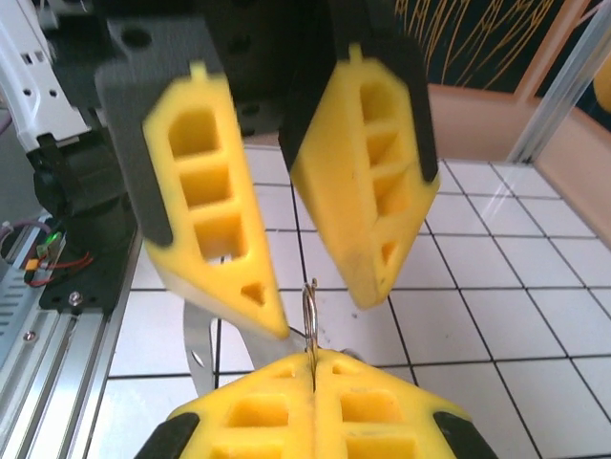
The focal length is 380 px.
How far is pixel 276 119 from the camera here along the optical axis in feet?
0.453

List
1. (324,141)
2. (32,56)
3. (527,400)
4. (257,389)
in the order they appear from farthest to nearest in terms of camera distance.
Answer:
(527,400) > (32,56) > (324,141) > (257,389)

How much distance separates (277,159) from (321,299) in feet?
0.939

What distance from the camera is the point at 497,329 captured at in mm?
450

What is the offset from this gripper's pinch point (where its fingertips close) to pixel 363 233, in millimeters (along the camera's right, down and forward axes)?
(13, -34, 5)

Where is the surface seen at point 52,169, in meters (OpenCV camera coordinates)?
(-0.222, -0.056, 0.329)

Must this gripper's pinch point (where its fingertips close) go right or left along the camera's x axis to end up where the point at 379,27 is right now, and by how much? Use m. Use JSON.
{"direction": "right", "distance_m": 0.017}

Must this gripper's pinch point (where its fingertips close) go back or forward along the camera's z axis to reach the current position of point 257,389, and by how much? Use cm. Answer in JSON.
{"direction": "back", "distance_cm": 2.1}

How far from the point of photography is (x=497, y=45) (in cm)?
65.4

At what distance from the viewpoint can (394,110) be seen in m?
0.098

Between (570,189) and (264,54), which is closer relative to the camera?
(264,54)

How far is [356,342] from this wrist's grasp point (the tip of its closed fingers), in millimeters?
331

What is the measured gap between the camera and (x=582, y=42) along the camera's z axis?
2.153 feet

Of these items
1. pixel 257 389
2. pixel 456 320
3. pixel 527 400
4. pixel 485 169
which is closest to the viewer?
pixel 257 389

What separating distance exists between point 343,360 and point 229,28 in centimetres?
8.7

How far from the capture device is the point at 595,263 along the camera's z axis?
1.856 ft

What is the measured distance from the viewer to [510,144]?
807 mm

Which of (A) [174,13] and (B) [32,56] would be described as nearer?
(A) [174,13]

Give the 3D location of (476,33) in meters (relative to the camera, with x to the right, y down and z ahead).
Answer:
(0.293, -0.340, 0.638)

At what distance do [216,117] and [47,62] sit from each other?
33.7 cm

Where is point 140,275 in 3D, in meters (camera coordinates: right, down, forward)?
(-0.187, 0.048, 0.427)

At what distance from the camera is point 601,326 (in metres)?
0.477

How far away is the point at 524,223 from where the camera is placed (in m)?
0.613

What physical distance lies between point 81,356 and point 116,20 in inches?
14.19

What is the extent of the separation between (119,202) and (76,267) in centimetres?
8.5

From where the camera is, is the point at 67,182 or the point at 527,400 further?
the point at 527,400

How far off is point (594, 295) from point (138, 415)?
582mm
